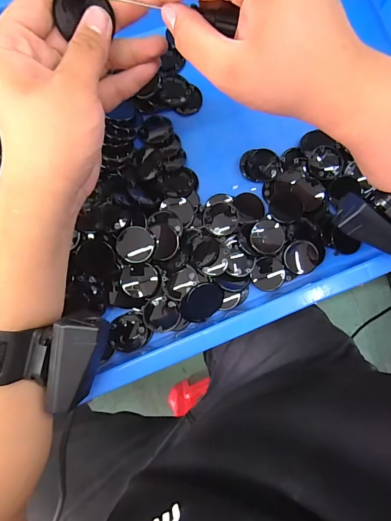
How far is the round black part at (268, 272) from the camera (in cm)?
36.7
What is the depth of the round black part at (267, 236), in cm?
36.1
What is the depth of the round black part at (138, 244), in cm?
34.8
